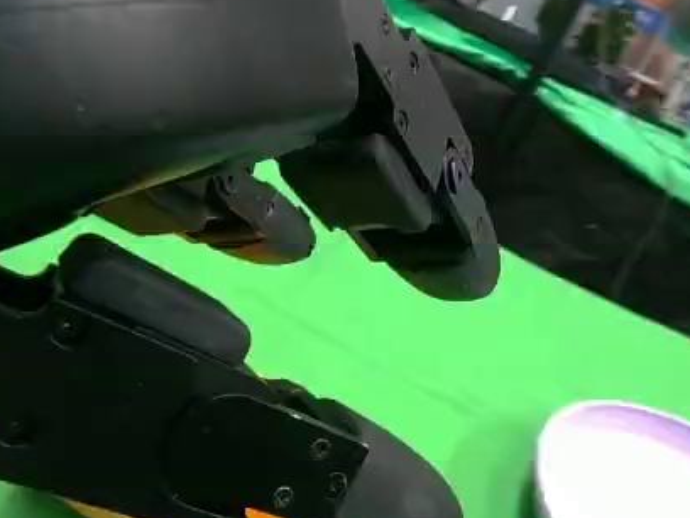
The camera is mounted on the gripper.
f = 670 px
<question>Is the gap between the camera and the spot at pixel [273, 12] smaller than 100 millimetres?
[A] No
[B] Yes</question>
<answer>B</answer>
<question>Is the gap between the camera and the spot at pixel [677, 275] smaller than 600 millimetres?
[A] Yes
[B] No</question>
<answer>B</answer>
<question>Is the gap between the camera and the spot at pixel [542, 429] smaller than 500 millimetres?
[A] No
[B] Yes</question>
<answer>B</answer>
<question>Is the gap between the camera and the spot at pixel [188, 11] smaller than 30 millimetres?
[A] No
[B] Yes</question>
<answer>A</answer>
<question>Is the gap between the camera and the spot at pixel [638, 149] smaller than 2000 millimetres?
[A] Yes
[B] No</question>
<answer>A</answer>
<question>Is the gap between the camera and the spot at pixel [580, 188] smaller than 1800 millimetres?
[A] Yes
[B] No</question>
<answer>A</answer>
